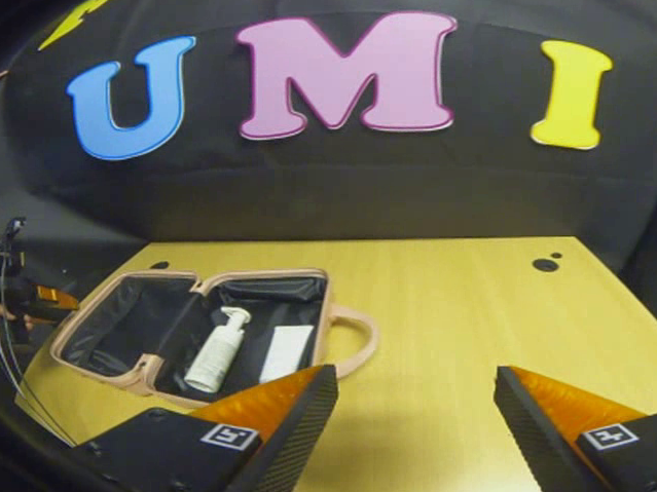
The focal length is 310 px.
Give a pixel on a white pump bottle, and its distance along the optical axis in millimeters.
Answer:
[215,352], 375 millimeters

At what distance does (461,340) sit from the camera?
1.254ft

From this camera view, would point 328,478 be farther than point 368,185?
No

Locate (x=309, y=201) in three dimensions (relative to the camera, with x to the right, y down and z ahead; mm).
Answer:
(-40, -99, 618)

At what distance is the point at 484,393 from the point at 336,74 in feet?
1.851

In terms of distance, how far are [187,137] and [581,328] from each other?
0.819m

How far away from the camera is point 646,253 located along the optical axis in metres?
0.491

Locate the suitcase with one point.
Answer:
(107, 325)

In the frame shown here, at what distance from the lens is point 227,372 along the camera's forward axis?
1.219 ft

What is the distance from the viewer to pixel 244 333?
1.445 ft

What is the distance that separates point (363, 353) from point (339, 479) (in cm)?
18.5

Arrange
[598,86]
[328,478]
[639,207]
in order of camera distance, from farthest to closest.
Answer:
[639,207] → [598,86] → [328,478]

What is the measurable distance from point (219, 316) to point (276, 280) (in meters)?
0.118

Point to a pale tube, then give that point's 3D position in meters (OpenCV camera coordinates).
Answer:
[287, 352], at (-0.061, 0.157, 0.390)

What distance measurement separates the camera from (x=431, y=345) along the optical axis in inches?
15.06

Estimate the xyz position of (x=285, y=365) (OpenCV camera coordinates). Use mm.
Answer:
(-63, 169, 369)

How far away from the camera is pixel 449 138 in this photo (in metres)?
0.480

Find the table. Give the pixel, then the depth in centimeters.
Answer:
[469, 336], 38.5 centimeters

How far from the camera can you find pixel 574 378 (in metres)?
0.268

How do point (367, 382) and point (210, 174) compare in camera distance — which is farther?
point (210, 174)

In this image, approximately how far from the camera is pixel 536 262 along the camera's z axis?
1.693 ft
